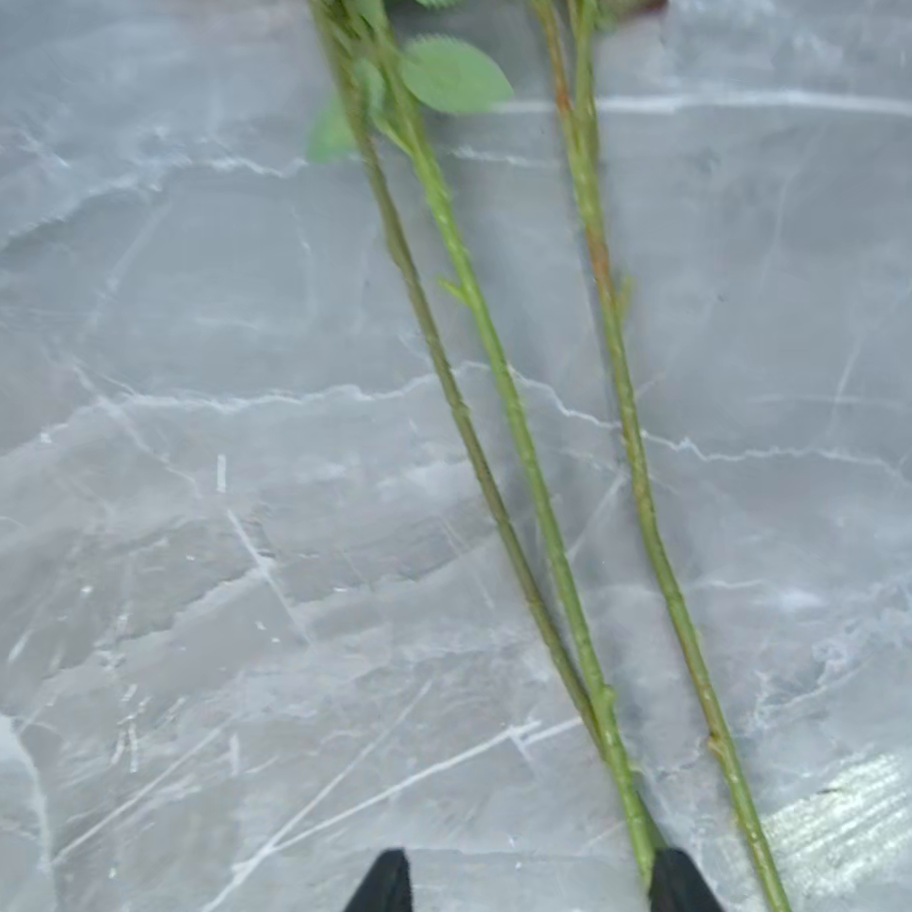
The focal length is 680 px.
the tabletop near (9,542) to the leaves near (451,74) straight line - 20.7 centimetres
real length of the leaves near (451,74) - 3.2 centimetres
